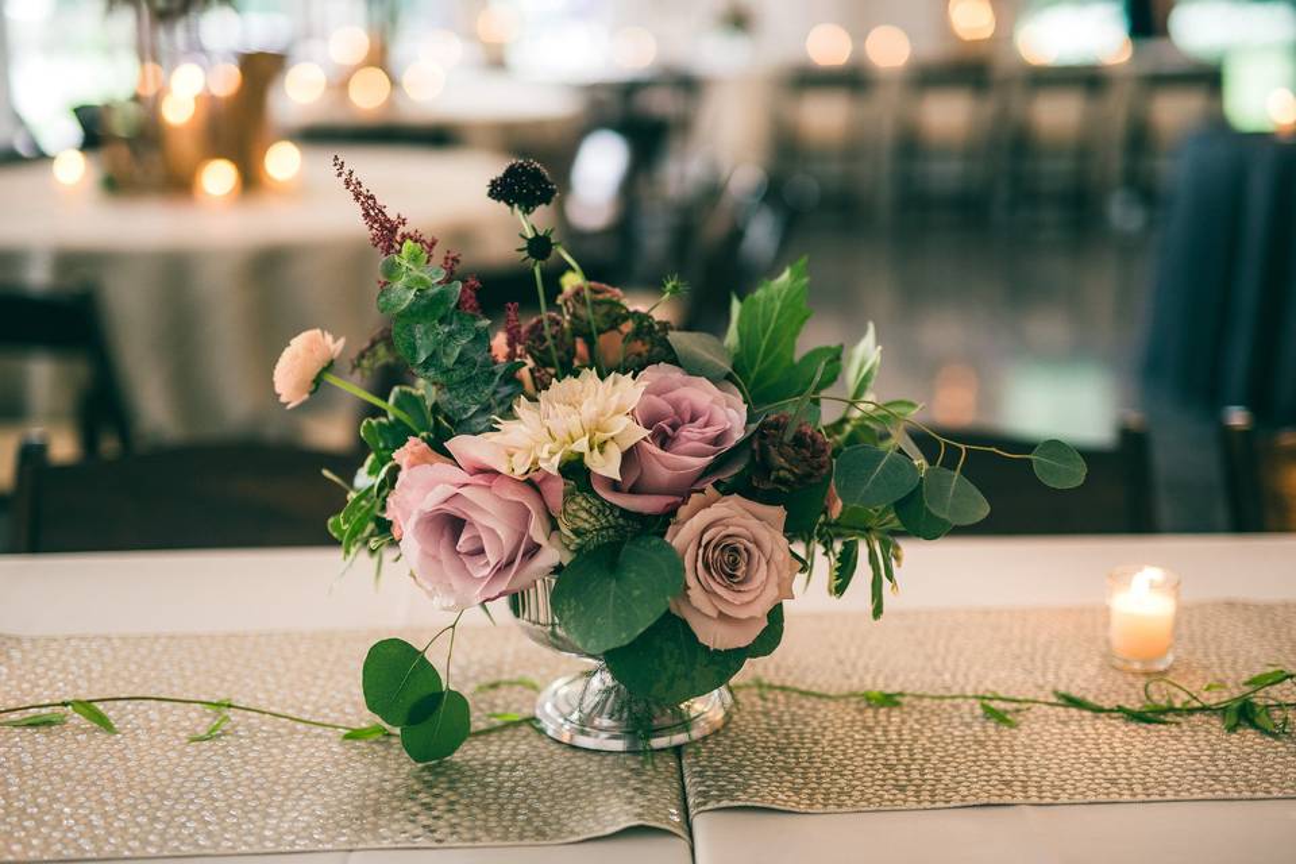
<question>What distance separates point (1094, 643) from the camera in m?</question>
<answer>Somewhere near 1.41 meters.</answer>
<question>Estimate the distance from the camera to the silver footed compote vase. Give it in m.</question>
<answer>That's 1.26 meters.</answer>
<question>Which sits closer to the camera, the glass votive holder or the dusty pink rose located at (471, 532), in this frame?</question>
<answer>Going with the dusty pink rose.</answer>
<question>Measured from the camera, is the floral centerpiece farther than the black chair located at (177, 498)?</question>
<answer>Nope</answer>
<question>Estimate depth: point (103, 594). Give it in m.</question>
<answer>About 1.49 meters from the camera.</answer>
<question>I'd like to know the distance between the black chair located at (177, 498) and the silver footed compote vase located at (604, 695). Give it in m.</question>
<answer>Best guess: 0.65 meters.</answer>
